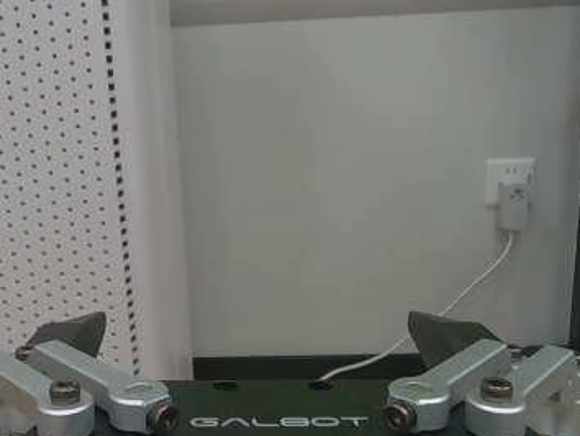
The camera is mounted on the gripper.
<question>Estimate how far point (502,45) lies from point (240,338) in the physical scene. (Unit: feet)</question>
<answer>2.3ft</answer>
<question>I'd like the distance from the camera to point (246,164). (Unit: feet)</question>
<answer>3.8ft</answer>
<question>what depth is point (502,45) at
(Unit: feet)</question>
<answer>3.7ft</answer>
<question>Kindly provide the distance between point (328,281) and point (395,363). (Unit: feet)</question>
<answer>0.7ft</answer>
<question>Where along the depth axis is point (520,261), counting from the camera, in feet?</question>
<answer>4.1ft</answer>
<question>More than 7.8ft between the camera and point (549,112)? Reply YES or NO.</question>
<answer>NO</answer>
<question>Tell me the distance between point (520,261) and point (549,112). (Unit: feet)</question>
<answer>0.9ft</answer>
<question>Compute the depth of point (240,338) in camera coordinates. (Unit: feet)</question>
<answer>4.2ft</answer>
